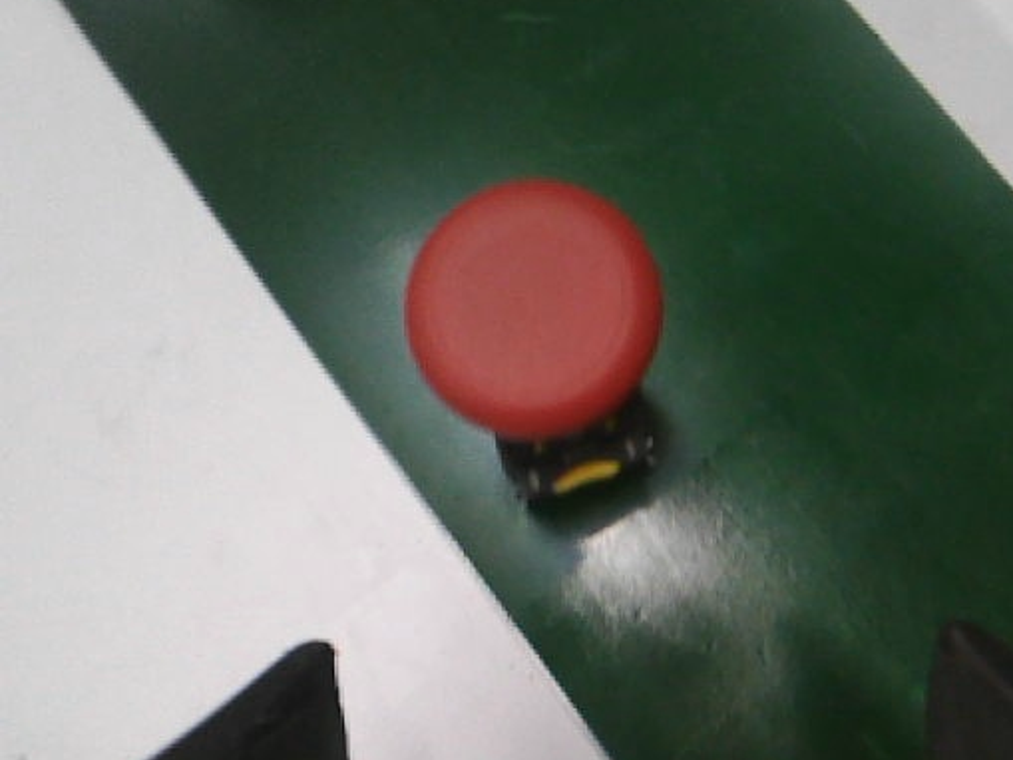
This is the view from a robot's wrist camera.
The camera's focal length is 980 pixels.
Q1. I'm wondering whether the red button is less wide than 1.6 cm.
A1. no

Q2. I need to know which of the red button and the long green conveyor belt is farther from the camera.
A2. the long green conveyor belt

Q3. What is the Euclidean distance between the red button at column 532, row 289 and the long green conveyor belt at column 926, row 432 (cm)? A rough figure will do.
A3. 11 cm

